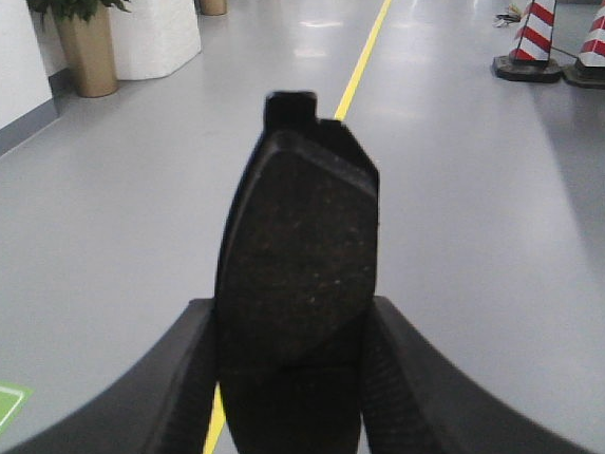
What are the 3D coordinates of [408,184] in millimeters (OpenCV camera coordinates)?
(442, -180, 2193)

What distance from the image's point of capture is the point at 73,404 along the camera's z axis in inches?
51.12

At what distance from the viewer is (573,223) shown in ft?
6.43

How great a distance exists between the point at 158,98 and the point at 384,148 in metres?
1.39

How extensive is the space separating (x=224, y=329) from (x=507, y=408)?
65mm

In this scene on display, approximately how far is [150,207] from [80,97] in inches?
55.10

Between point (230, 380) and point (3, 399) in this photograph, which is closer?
point (230, 380)

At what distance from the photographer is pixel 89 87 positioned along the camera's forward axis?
9.790 feet

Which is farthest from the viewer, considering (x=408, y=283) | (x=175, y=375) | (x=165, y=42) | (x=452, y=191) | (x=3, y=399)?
(x=165, y=42)

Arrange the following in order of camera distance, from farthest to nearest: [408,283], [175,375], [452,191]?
[452,191]
[408,283]
[175,375]

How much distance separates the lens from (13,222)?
197.7cm

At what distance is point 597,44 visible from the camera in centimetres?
304.6

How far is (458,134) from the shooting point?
2.57m

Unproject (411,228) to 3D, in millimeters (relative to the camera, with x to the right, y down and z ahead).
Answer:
(401, 5, 1938)

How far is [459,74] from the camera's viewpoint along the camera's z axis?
329.2 centimetres

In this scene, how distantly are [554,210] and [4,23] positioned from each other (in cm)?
252.1

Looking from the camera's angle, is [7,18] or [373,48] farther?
[373,48]

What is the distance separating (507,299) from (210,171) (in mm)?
1297

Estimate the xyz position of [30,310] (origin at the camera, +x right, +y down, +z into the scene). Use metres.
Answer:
(-0.829, 0.255, 1.586)

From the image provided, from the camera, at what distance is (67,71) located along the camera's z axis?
3070 millimetres

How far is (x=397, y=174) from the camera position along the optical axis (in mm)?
2257

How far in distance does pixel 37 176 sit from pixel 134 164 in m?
0.41

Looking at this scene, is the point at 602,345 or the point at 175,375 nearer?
the point at 175,375
